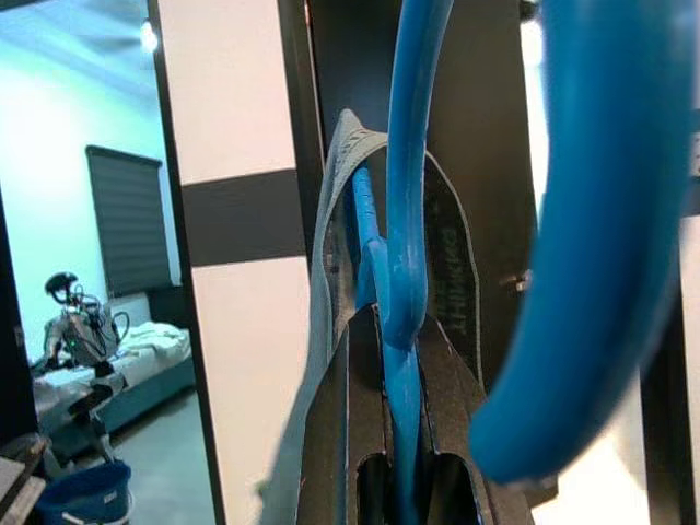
**Question:** Length of the straight line joining the spot at pixel (327, 407) and the blue bar located at (408, 220), in metres? No need to be exact. Use a full sentence.
**Answer:** The spot at pixel (327, 407) and the blue bar located at (408, 220) sit about 0.03 m from each other.

**Question:** How distant is the spot at pixel (349, 115) from the spot at pixel (412, 236), in metres? No need to be exact. Use a full sentence.
**Answer:** The estimated distance from the spot at pixel (349, 115) to the spot at pixel (412, 236) is 0.10 m.

**Question:** Which is further off, the spot at pixel (349, 115) or the spot at pixel (417, 432)? Use a full sentence.
**Answer:** Of the spot at pixel (349, 115) and the spot at pixel (417, 432), the one farther from the camera is the spot at pixel (349, 115).

**Question:** Can you tell if the blue bar located at (408, 220) is more than 0.1 m away from the camera?
**Answer:** no

